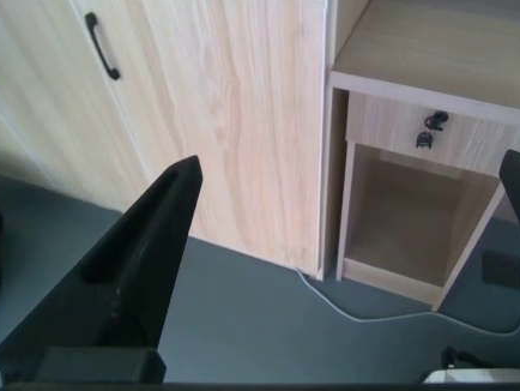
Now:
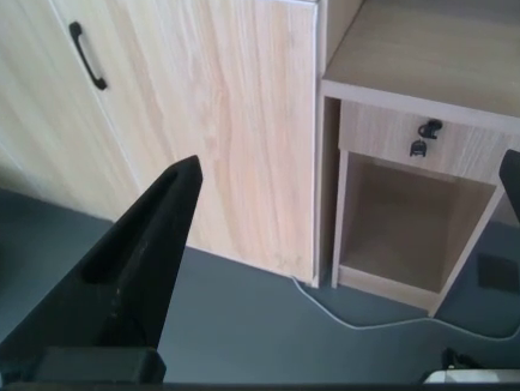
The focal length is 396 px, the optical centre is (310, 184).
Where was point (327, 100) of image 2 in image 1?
[336, 91]
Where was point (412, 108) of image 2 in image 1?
[419, 100]
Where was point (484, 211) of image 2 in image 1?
[488, 205]
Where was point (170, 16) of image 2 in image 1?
[184, 7]
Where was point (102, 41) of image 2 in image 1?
[117, 31]
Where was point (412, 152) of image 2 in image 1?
[418, 144]
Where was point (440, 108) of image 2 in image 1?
[446, 100]
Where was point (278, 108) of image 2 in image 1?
[287, 99]
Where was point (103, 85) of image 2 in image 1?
[116, 75]
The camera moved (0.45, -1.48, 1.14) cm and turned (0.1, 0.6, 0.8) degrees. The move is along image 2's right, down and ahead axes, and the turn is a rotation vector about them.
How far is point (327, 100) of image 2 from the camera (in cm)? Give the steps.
Same point in image 1: (336, 91)
Lens distortion: small
With the camera's turn undone = (336, 91) rotated by (-0.1, -0.6, -0.8) degrees = (331, 91)
Disparity in y = 91 − 100 = -9 px, too small to triangulate
Depth by eye ≈ 57.3 cm
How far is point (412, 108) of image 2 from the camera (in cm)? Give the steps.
Same point in image 1: (419, 100)
Lens distortion: small
With the camera's turn undone = (419, 100) rotated by (-0.1, -0.6, -0.8) degrees = (413, 99)
Disparity in y = 99 − 108 = -9 px, too small to triangulate
Depth by eye ≈ 52.4 cm
